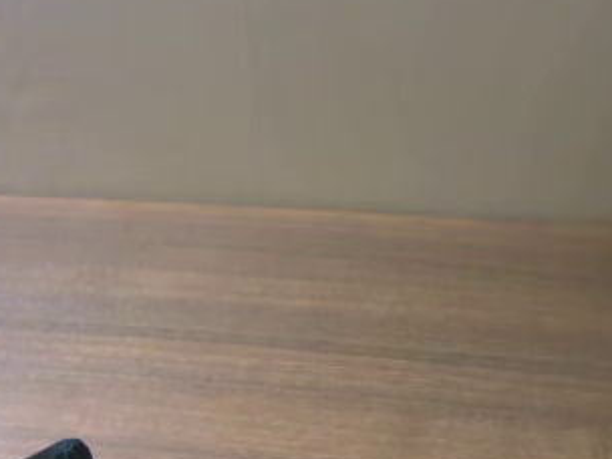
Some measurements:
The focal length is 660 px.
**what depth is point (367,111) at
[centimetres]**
approximately 59.9 centimetres

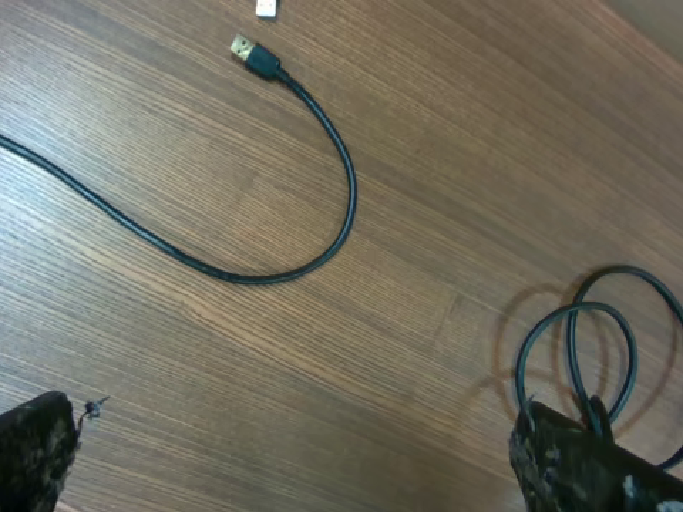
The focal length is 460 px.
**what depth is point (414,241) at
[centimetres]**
approximately 32.8 centimetres

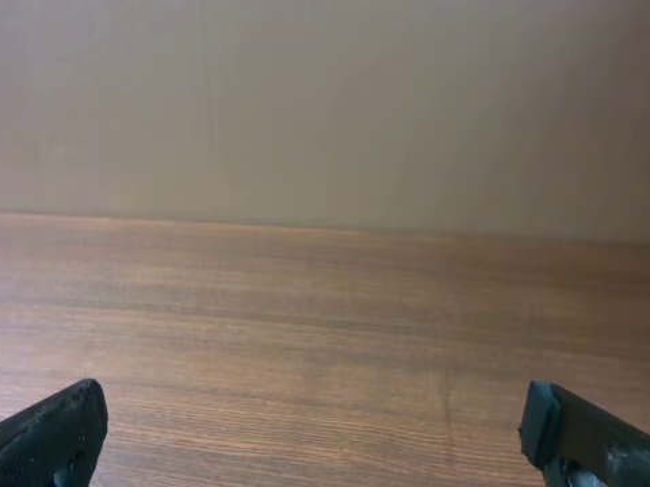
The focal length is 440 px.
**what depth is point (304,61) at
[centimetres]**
approximately 54.0 centimetres

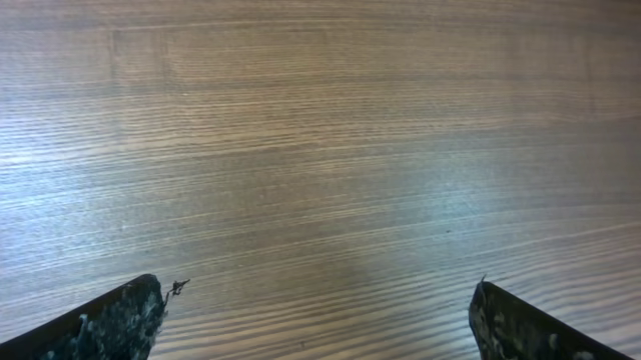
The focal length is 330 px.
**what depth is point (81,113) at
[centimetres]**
approximately 23.4 centimetres

